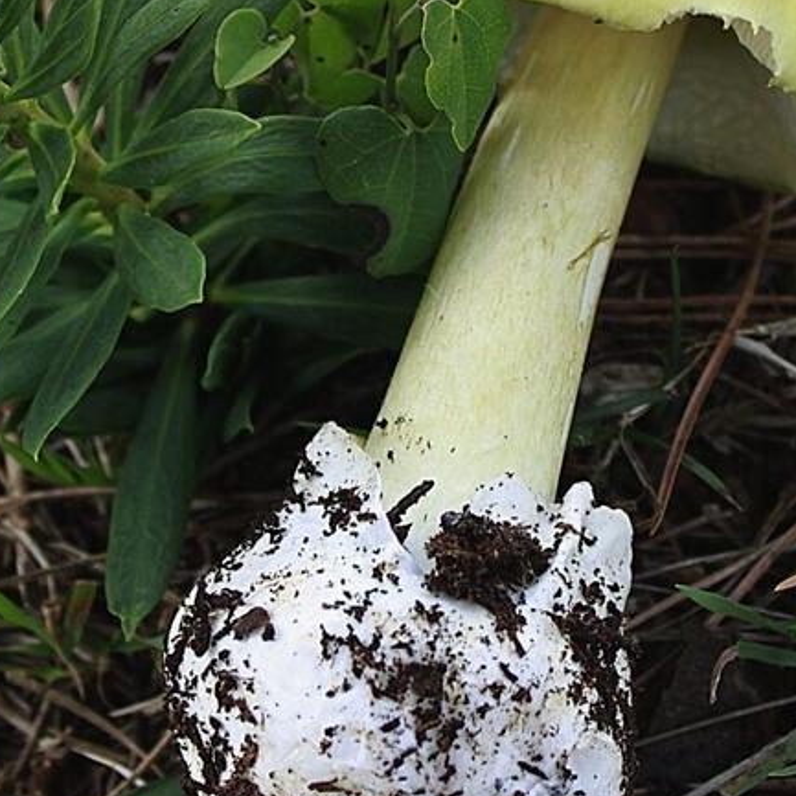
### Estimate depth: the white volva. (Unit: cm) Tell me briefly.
The depth is 23.1 cm.

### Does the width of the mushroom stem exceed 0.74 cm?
Yep

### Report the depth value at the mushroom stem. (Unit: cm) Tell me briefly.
It's roughly 25.5 cm from the lens.

